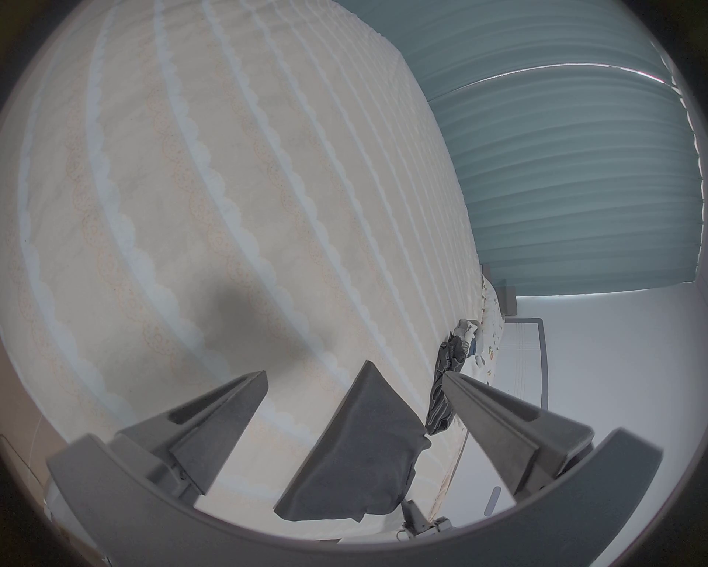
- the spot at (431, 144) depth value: 59.4 cm.
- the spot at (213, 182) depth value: 11.9 cm.
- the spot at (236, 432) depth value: 6.4 cm.
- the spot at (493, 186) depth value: 106.1 cm.
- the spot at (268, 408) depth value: 14.1 cm.
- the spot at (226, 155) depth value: 12.5 cm.
